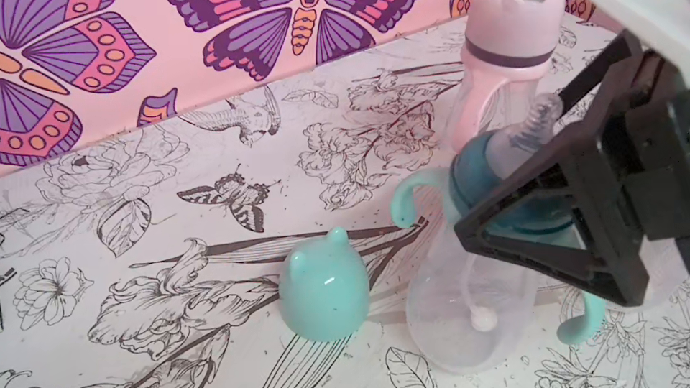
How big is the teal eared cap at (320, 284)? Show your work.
Real span ≈ 7.0 cm
Endpoints: (302, 244), (345, 339)
Span in the image = √((345 − 302)² + (339 − 244)²) = 104 px
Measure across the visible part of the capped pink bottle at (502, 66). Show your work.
Real span ≈ 6.1 cm
Endpoints: (461, 59), (542, 74)
Span in the image = √((542 − 461)² + (74 − 59)²) = 82 px
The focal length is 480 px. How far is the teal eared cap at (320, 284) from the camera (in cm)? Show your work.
Depth = focal length × real span / span in the image = 480 × 7.0 / 104 = 32.3 cm
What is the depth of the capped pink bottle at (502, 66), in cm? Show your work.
Depth = focal length × real span / span in the image = 480 × 6.1 / 82 = 35.7 cm
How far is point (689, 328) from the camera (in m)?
0.35
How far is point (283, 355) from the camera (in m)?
0.34
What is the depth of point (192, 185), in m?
0.46
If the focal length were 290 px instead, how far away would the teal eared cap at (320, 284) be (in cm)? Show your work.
Depth = focal length × real span / span in the image = 290 × 7.0 / 104 = 19.5 cm
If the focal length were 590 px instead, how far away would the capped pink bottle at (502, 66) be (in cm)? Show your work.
Depth = focal length × real span / span in the image = 590 × 6.1 / 82 = 43.9 cm
